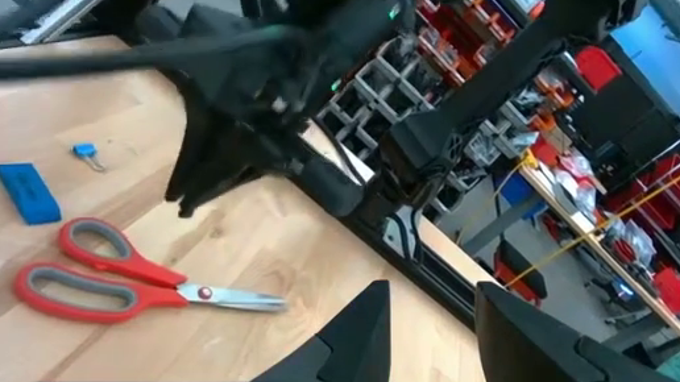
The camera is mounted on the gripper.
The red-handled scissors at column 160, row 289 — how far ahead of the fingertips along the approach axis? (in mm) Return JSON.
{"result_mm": 184}

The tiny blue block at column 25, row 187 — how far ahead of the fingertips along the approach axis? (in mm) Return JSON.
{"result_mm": 186}

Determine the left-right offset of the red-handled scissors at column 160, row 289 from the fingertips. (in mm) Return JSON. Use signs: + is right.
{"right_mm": -184}

